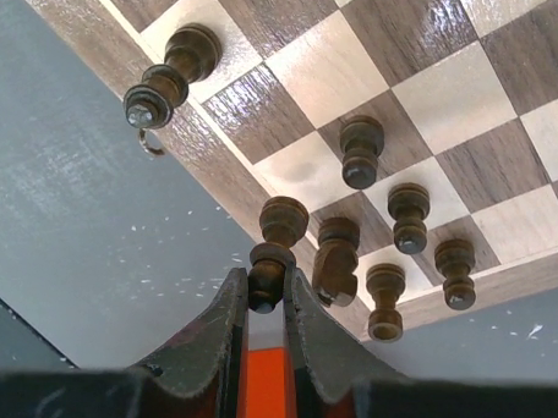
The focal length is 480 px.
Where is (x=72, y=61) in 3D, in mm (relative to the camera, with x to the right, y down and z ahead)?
(-86, -61, 198)

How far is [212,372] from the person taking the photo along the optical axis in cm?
7.2

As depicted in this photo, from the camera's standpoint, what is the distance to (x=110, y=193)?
243mm

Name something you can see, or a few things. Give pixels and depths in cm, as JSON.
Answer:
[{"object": "checked wooden chessboard", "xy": [477, 23], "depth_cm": 13.9}, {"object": "small dark brown wooden chessman", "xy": [267, 264], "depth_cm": 14.5}]

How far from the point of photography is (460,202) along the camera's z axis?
7.08 inches

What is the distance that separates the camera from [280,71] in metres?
0.159

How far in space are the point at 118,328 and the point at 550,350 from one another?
26.3 cm

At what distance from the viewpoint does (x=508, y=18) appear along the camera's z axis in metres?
0.137

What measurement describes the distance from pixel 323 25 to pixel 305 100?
0.027 metres

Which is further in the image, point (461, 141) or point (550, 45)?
point (461, 141)

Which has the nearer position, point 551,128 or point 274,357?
point 551,128

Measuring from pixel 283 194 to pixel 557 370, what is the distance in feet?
0.665

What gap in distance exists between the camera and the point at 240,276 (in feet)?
0.430

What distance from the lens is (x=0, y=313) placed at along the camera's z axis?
328 mm

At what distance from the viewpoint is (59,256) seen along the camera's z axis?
0.921 ft

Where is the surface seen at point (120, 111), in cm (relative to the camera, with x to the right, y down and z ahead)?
(-6.9, -4.3, 21.0)

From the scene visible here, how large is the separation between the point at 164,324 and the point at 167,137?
0.161 m

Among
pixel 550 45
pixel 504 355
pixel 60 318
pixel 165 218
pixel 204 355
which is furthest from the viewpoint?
pixel 60 318
